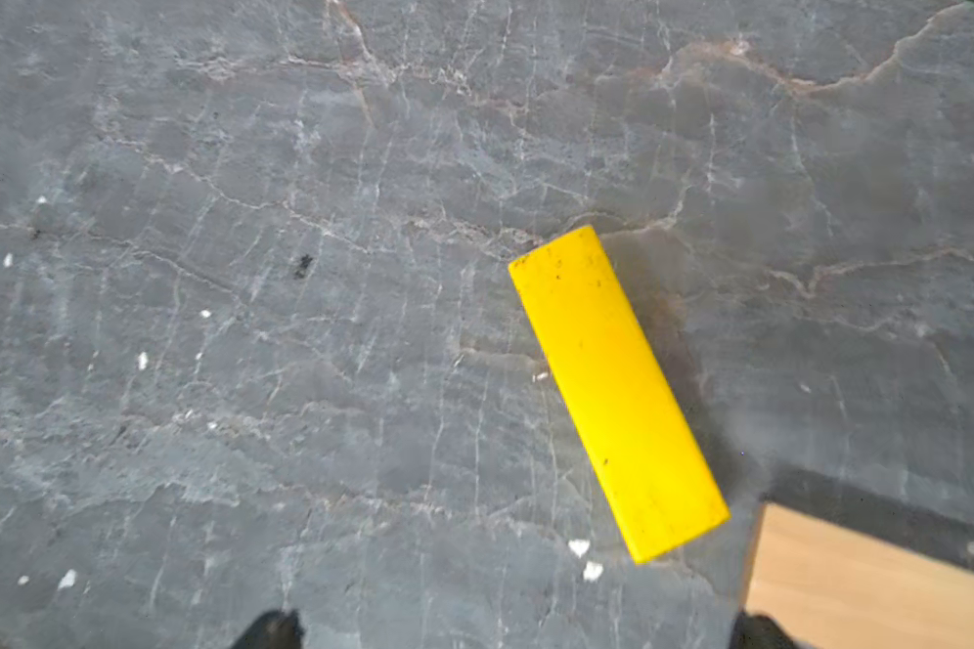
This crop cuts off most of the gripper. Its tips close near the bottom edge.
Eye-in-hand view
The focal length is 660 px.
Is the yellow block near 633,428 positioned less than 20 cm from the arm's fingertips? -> Yes.
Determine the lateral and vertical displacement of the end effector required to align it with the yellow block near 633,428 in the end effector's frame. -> 3.0 cm to the right / 3.7 cm down.
